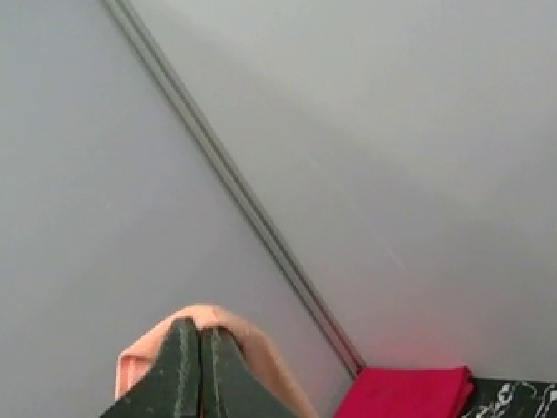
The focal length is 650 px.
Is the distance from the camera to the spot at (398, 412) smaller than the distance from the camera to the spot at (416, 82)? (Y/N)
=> N
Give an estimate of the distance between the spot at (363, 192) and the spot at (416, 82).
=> Straight-line distance, the spot at (363, 192) to the spot at (416, 82): 21.7 cm.
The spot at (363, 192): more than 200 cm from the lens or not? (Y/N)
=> N
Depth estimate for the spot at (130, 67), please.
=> The spot at (130, 67) has a depth from the camera of 107.5 cm.
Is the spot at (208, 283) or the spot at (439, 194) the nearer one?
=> Comparing how far the spot at (208, 283) and the spot at (439, 194) are from the camera, the nearer is the spot at (439, 194).
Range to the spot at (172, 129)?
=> The spot at (172, 129) is at a depth of 110.6 cm.
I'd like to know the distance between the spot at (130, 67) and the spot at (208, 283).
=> The segment joining the spot at (130, 67) and the spot at (208, 283) has a length of 38.5 cm.
